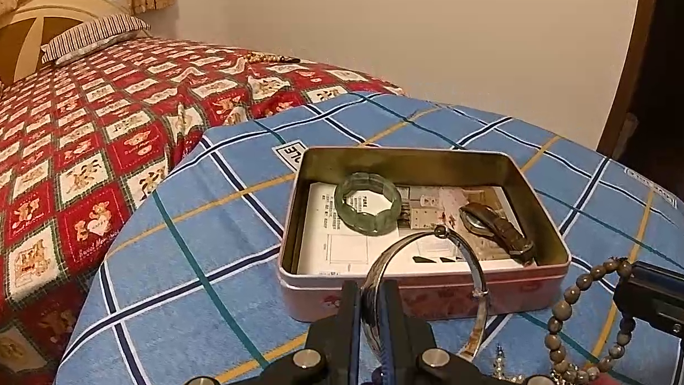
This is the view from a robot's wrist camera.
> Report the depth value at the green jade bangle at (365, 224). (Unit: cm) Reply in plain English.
Maybe 28.5 cm.
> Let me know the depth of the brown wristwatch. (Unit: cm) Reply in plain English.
That's 29.1 cm.
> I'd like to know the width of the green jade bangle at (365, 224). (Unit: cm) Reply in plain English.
The green jade bangle at (365, 224): about 6.2 cm.
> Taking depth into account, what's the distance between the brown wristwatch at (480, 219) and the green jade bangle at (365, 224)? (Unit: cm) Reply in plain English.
Around 10.1 cm.
